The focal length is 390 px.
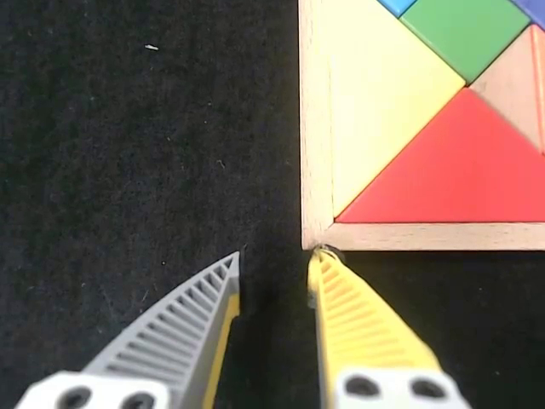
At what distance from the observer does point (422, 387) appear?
7.0cm

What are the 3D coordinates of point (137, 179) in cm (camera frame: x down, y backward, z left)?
(-0.7, -14.0, 4.6)

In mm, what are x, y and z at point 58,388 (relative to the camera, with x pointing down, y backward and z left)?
(35, -72, 38)

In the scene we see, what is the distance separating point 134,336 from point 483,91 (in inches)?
5.54

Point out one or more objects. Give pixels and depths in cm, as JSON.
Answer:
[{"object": "wooden tray", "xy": [314, 128], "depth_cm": 13.7}]

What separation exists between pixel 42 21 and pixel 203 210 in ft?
0.312

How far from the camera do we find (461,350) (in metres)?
0.133

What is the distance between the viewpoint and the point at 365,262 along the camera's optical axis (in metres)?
0.137

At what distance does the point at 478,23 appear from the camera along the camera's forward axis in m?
0.143

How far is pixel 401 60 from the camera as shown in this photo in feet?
0.463

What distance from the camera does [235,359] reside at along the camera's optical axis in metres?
0.134

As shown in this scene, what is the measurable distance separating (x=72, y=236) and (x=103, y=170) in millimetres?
26

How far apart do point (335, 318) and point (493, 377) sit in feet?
0.262

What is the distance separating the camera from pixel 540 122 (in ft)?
0.453

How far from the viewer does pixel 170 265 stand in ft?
0.450
